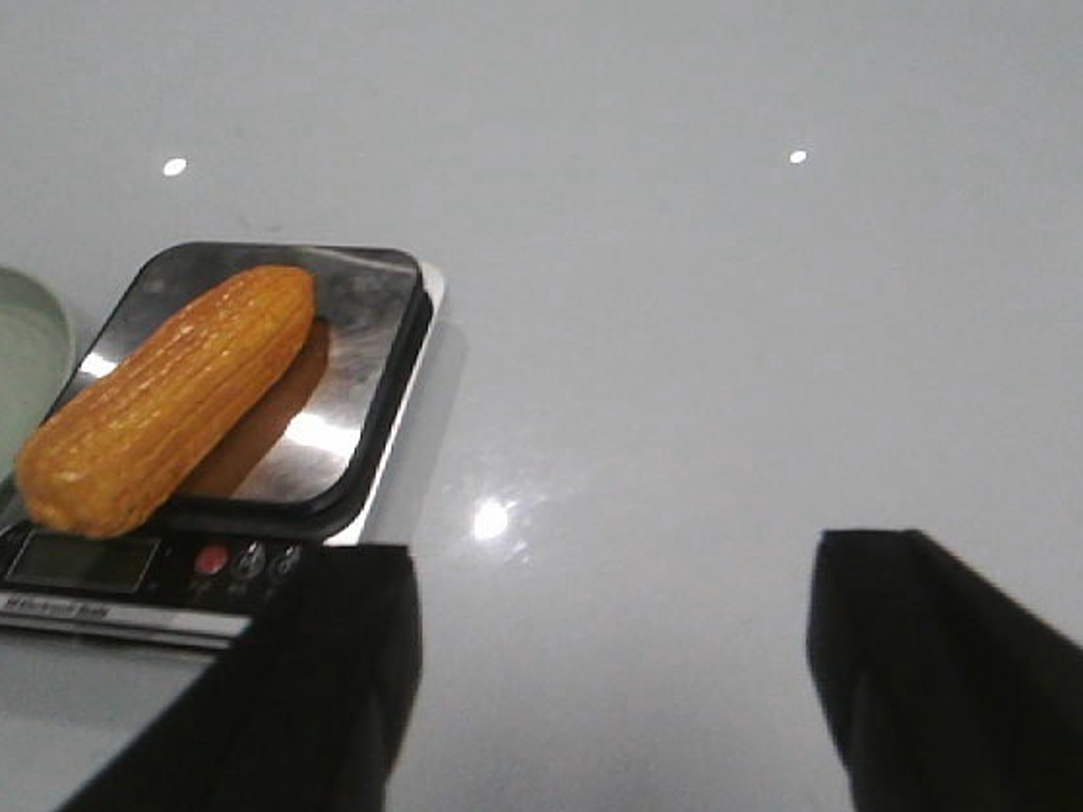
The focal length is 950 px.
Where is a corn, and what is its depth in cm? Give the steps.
Location: (107, 458)
Edge pixels: (42, 523), (299, 267)
Apparent size = sqrt((299 - 42)^2 + (523 - 267)^2) = 363 px
Physical size: about 13.4 cm
Distance from the camera = focal length * physical size / apparent size = 950 * 13.4 / 363 = 35.1 cm
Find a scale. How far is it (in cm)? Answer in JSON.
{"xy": [289, 481], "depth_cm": 36.0}
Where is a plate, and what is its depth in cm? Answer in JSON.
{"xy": [26, 336], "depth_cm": 46.8}
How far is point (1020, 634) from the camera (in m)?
0.090
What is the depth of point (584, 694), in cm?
33.3
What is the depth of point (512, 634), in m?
0.350
